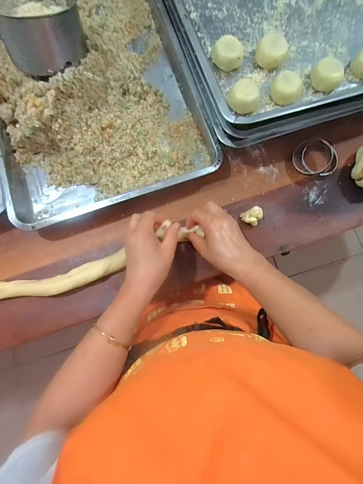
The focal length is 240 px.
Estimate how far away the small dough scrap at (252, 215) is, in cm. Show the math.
Edge pixels: (241, 221), (262, 208)
Actual size ≈ 4.4 cm
Size in the image = √((262 − 241)² + (221 − 208)²) = 25 px
Depth = focal length × actual size ÷ size in the image = 240 × 4.4 ÷ 25 = 42.2 cm
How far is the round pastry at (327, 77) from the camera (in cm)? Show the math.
Edge pixels: (326, 56), (326, 93)
Actual size ≈ 6.4 cm
Size in the image = 93 − 56 = 37 px
Depth = focal length × actual size ÷ size in the image = 240 × 6.4 ÷ 37 = 41.5 cm
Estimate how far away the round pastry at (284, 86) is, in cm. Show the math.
Edge pixels: (286, 70), (286, 105)
Actual size ≈ 6.1 cm
Size in the image = 105 − 70 = 35 px
Depth = focal length × actual size ÷ size in the image = 240 × 6.1 ÷ 35 = 41.8 cm
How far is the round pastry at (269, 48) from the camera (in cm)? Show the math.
Edge pixels: (271, 31), (271, 70)
Actual size ≈ 6.8 cm
Size in the image = 70 − 31 = 39 px
Depth = focal length × actual size ÷ size in the image = 240 × 6.8 ÷ 39 = 41.8 cm
